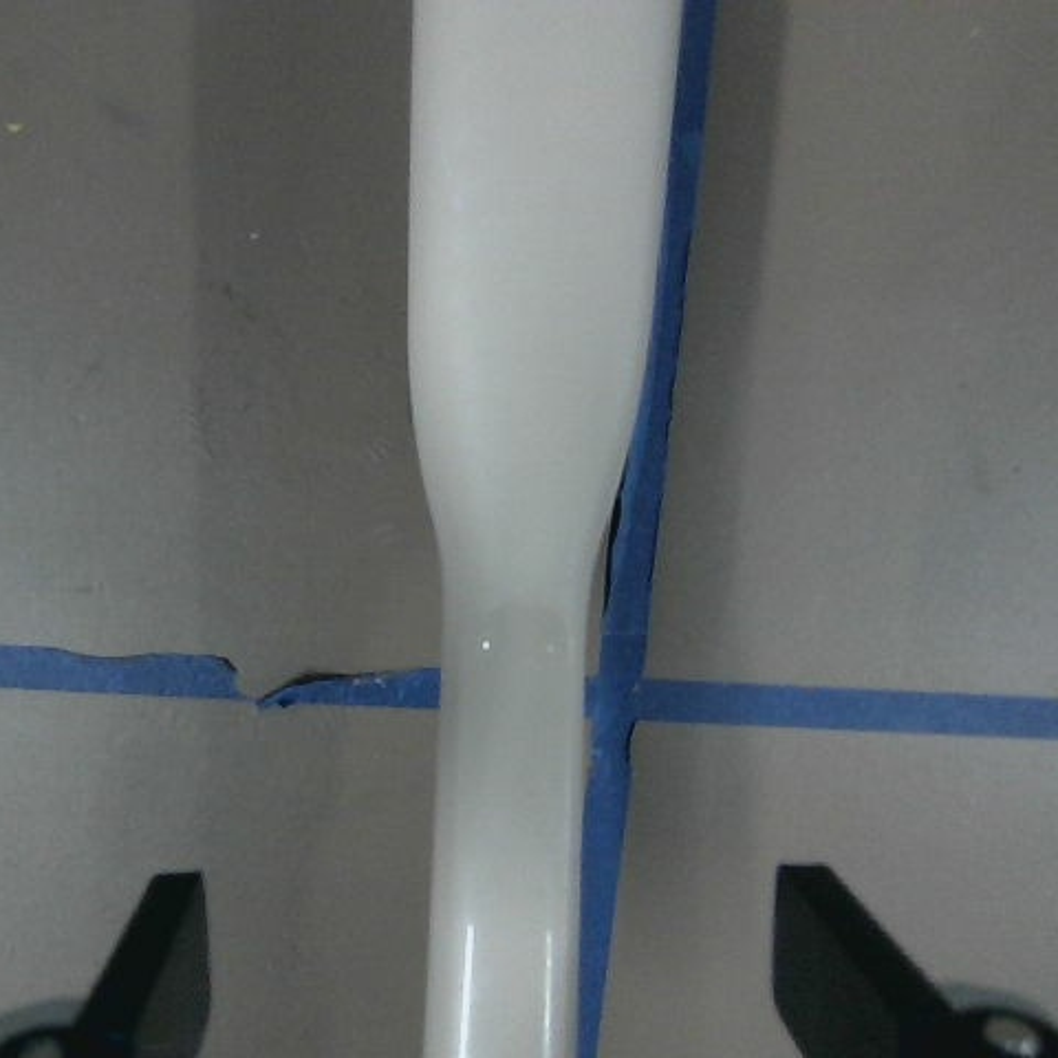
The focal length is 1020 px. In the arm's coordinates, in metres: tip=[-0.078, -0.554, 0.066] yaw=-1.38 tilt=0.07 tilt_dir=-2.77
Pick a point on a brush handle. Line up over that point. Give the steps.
Brush handle: at (527, 441)
Where the gripper would land: (487, 901)
Gap right in the image ≈ 0.008 m
Gap up in the image ≈ 0.072 m
Image right, in the arm's axes = (cos(yaw), sin(yaw)) = (cos(-1.38), sin(-1.38)) = (0.190, -0.982)
Image up, in the arm's axes = (-sin(yaw), cos(yaw)) = (0.982, 0.190)
Move = gap right × image right + gap up × image up = 0.008 × (0.190, -0.982) + 0.072 × (0.982, 0.190) = (0.072, 0.006) m
New position = tip + move = (-0.078, -0.554) + (0.072, 0.006) = (-0.006, -0.548) m
Distance to move = √(0.072² + 0.006²) = 0.072 m
Lined up to begin with (within 0.02 m)? 0.072 ≥ 0.02, so no
